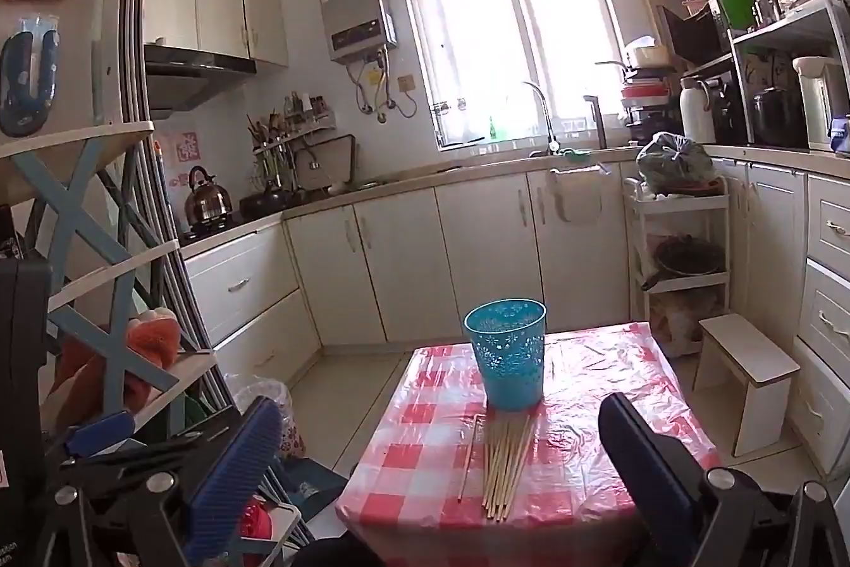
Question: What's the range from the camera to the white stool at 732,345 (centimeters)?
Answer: around 87.3 cm

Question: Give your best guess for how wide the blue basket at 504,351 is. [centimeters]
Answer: around 11.1 cm

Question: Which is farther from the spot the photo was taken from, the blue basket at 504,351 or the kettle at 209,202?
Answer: the kettle

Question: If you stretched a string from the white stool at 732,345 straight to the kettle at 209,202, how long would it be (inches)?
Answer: around 82.2 in

